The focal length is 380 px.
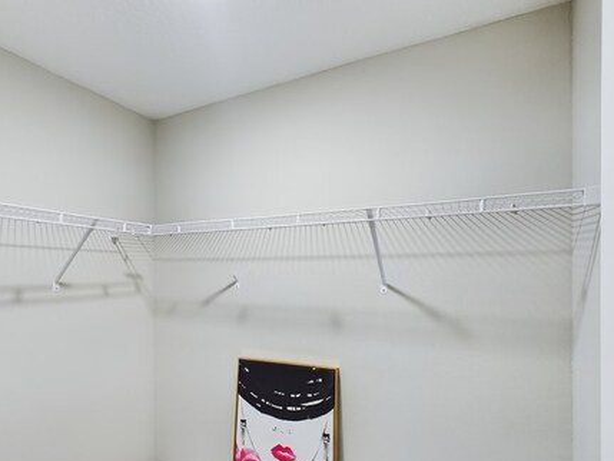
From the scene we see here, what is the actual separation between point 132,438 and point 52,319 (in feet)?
2.99

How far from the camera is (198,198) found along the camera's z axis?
7.28 feet

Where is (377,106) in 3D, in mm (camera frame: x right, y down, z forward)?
(299, -555, 1864)

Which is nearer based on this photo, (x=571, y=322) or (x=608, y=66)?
(x=608, y=66)

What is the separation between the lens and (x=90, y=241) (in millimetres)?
1896

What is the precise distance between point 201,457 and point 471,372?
1540 millimetres

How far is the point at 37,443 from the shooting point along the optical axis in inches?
60.7

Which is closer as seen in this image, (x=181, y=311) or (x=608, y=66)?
(x=608, y=66)

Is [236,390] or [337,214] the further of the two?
[236,390]

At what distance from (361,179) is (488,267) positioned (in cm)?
65

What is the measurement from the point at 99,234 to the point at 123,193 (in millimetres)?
316

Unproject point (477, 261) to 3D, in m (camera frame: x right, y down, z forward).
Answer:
(0.66, 0.13, 1.63)

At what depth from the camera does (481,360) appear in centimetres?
159

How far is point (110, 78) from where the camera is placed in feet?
6.18

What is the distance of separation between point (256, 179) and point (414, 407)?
52.6 inches

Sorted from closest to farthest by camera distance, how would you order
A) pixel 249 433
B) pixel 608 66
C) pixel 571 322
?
1. pixel 608 66
2. pixel 571 322
3. pixel 249 433

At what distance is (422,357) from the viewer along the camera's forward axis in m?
1.67

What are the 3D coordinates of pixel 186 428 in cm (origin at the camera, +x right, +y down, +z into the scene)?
(-73, 120, 210)

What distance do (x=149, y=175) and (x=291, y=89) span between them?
1.04 metres

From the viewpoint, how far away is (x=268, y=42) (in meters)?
1.72

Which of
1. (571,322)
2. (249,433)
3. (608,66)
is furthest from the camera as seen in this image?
(249,433)

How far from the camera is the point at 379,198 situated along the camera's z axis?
5.97ft

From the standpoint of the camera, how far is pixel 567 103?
5.19 feet
